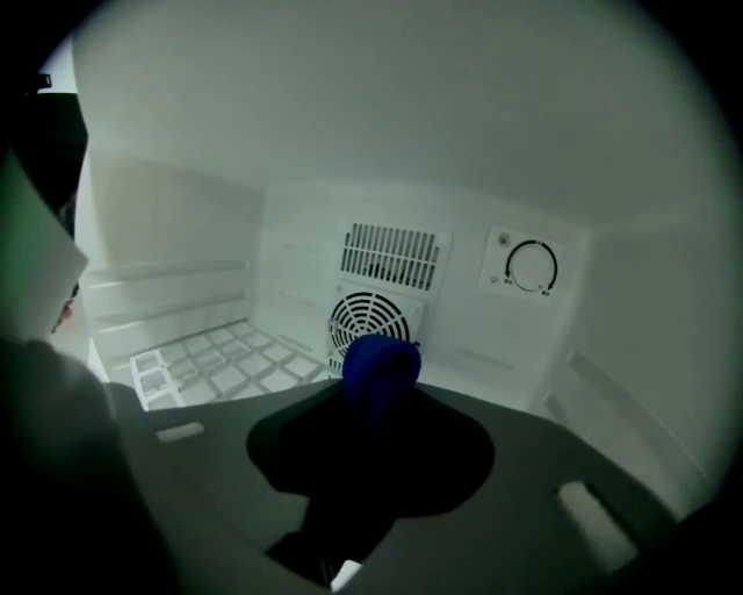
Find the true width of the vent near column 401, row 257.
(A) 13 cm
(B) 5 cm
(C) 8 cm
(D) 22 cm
B
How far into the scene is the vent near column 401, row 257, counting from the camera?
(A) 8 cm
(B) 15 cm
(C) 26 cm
B
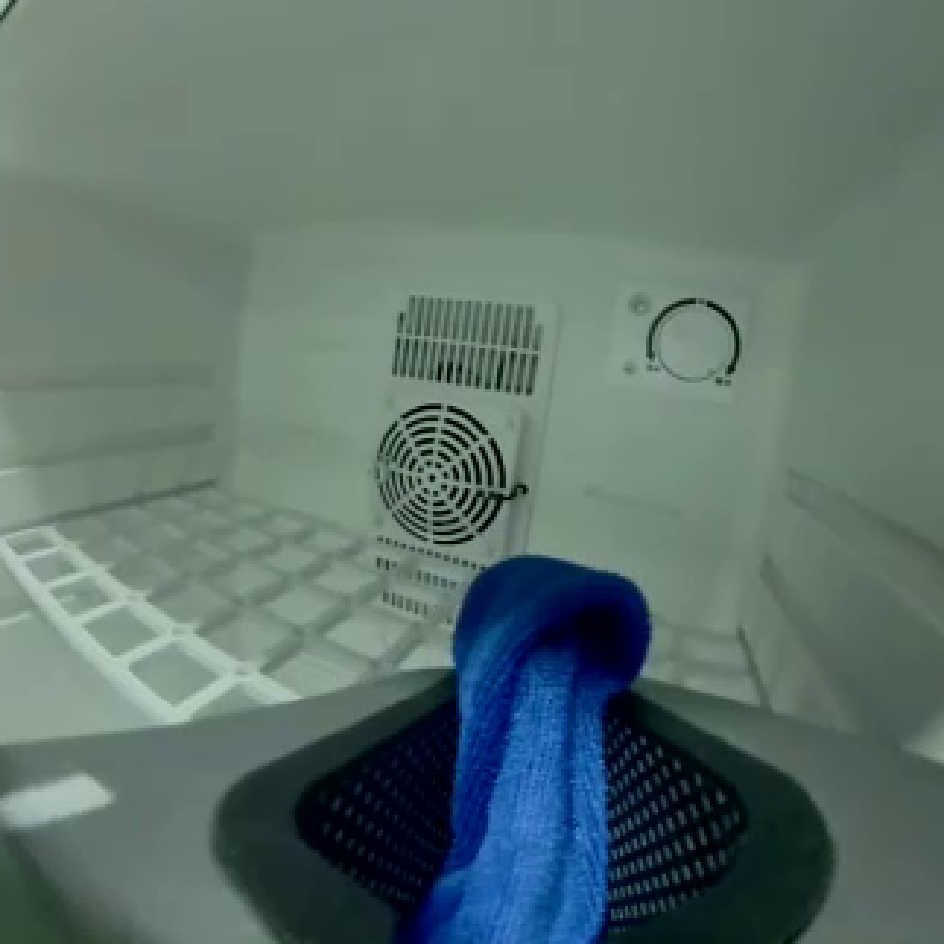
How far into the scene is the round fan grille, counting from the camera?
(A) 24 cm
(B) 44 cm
A
